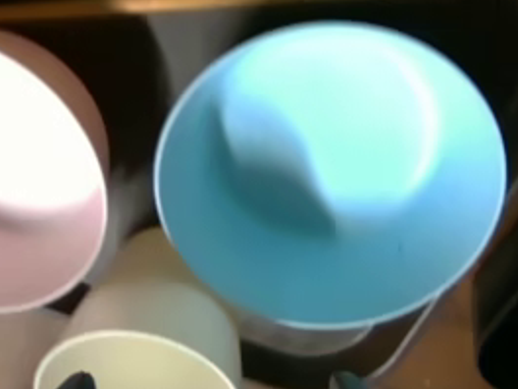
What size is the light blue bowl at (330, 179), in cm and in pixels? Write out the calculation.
Real span ≈ 11.8 cm
Opposite edges: (155, 174), (505, 174)
Span in the image = 505 − 155 = 350 px
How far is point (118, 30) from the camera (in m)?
0.25
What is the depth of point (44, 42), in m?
0.26
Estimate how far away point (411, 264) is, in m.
0.25
